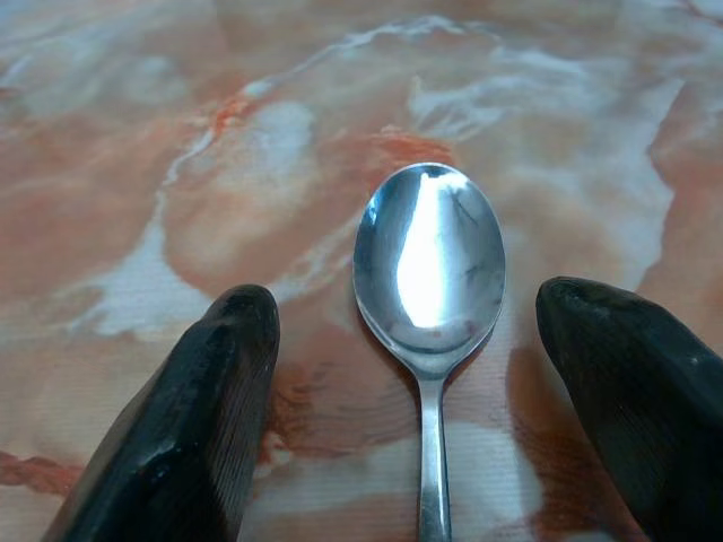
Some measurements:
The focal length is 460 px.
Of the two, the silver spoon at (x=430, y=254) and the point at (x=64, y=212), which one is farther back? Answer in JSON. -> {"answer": "point at (x=64, y=212)"}
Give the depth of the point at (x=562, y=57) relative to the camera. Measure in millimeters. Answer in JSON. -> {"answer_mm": 193}
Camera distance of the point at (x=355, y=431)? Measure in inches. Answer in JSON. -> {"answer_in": 3.9}
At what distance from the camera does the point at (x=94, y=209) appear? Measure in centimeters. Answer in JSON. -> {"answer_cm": 15.5}
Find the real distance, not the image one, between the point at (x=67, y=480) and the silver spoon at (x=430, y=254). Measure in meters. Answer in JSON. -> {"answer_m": 0.096}
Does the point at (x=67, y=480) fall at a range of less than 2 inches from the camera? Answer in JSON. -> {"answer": false}
